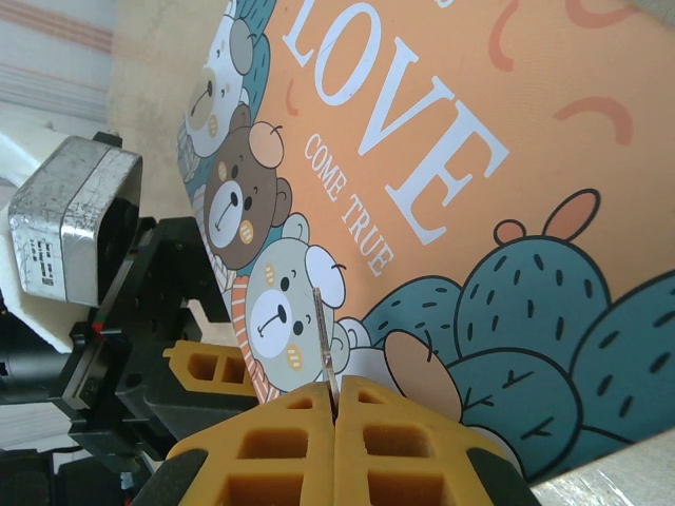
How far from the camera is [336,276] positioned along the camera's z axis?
0.104 metres

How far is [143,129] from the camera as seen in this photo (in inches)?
18.32

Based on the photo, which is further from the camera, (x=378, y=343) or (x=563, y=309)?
(x=378, y=343)

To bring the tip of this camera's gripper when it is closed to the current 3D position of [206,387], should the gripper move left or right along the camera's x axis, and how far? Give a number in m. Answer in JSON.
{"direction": "left", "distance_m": 0.044}

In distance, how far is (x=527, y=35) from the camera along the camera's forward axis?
0.071m

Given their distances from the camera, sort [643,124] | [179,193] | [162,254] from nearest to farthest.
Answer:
1. [643,124]
2. [162,254]
3. [179,193]

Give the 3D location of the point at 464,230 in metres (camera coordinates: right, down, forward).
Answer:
(0.024, -0.004, 0.078)

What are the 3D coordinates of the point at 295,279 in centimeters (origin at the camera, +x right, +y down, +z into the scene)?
(-1.1, 0.8, 11.7)

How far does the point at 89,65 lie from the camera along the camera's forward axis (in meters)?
0.630

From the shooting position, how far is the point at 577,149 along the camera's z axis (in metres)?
0.064

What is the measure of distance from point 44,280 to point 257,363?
0.071 metres

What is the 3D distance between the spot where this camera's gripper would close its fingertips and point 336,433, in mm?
25

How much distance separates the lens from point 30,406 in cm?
66.2

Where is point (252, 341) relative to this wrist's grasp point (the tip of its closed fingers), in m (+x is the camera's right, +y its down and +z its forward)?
(-0.027, -0.005, 0.038)

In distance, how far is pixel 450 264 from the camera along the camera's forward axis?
0.080 m

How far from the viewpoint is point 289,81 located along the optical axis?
0.401ft

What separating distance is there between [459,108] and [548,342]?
0.045 m

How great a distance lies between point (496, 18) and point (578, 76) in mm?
22

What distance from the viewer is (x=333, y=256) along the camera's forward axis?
0.345ft

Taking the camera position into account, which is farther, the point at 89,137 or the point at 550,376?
the point at 89,137

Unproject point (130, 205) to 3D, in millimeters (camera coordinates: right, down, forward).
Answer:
(-73, -16, 148)

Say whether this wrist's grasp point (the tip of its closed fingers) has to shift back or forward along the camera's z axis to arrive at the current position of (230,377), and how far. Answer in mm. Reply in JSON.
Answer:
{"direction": "forward", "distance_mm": 56}

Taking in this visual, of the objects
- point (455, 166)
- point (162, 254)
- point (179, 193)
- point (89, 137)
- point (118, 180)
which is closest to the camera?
point (455, 166)

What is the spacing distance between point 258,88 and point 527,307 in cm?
10.7

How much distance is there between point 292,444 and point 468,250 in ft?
0.155

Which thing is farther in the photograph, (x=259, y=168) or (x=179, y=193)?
(x=179, y=193)
